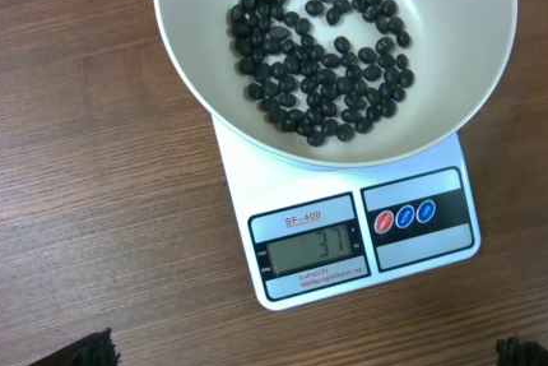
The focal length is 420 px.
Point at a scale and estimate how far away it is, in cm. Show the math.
Position in the image: (347, 228)
Opposite edges: (237, 217), (464, 161)
Apparent size = √((464 − 237)² + (217 − 161)²) = 234 px
Actual size ≈ 15.0 cm
Depth = focal length × actual size / apparent size = 420 × 15.0 / 234 = 26.9 cm
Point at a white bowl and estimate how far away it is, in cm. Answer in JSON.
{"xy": [458, 14], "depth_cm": 22.6}
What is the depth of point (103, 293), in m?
0.27
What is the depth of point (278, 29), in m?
0.24
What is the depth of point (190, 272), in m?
0.27
